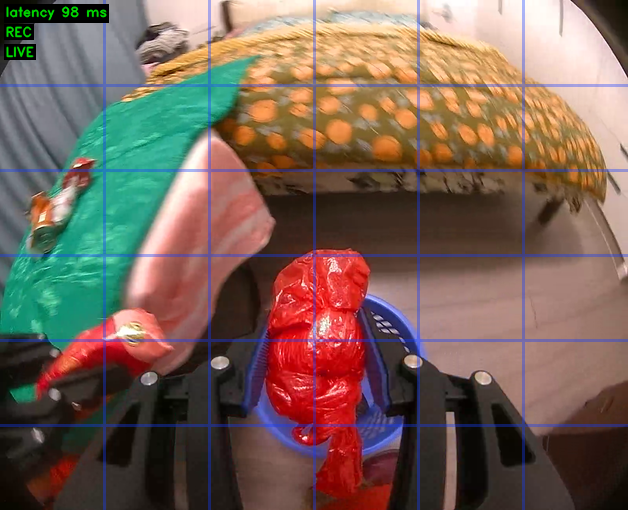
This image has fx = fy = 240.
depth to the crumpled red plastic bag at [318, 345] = 9.0 cm
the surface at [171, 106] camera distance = 37.4 cm
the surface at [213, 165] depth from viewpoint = 27.0 cm
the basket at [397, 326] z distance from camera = 34.3 cm
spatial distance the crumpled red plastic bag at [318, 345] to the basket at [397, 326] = 29.0 cm
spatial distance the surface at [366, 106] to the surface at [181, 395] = 45.6 cm
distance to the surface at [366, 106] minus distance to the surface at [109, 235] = 17.8 cm
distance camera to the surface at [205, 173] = 24.0 cm
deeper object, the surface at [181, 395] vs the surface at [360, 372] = the surface at [360, 372]
